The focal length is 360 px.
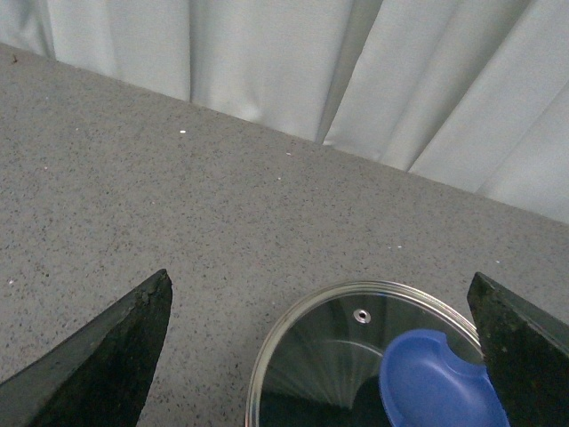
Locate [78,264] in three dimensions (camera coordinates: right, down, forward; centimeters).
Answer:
(-17.4, 3.8, 29.9)

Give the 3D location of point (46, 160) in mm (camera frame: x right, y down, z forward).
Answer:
(-249, -61, 368)

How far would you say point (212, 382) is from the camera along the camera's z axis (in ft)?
0.843

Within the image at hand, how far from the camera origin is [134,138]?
418 mm

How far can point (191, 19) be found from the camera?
0.425m

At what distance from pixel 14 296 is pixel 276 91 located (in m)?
0.344

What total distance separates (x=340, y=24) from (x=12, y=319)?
0.397 metres

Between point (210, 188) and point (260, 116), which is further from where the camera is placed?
point (260, 116)

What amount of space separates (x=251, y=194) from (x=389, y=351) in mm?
266

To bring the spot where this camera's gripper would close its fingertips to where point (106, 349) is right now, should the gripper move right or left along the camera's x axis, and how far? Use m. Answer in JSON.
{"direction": "left", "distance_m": 0.045}

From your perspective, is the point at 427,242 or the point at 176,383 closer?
the point at 176,383

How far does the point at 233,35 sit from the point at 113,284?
0.309 meters

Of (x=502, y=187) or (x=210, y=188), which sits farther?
(x=502, y=187)

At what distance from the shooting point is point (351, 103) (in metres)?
0.424

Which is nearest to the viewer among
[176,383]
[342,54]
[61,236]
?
[176,383]

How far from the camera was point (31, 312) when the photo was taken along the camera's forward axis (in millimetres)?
265

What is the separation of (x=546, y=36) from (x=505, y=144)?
0.124m

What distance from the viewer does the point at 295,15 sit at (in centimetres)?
37.5

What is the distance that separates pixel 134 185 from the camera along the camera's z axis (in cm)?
37.0

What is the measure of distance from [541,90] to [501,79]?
45mm

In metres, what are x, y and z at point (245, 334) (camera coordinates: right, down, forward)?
(-0.031, 0.093, 0.289)

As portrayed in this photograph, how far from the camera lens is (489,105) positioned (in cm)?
38.6

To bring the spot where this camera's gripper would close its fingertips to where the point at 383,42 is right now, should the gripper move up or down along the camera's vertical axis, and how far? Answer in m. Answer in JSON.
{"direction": "up", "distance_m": 0.199}

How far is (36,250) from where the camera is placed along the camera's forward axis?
0.300 m

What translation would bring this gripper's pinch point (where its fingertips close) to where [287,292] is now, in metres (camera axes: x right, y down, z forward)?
(-0.007, 0.048, 0.222)

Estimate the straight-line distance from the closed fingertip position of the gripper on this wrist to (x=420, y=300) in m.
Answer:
0.158

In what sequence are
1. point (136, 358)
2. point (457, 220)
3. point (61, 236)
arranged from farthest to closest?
point (457, 220)
point (61, 236)
point (136, 358)
